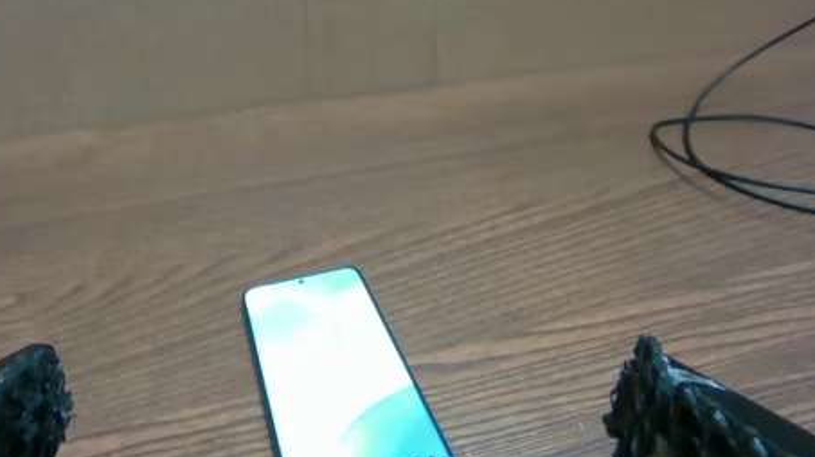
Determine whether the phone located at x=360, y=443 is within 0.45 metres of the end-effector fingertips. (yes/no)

yes

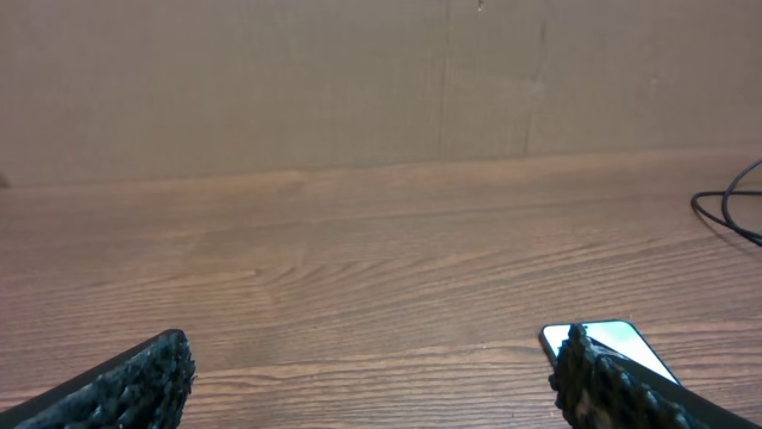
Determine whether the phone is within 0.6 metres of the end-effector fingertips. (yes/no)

yes

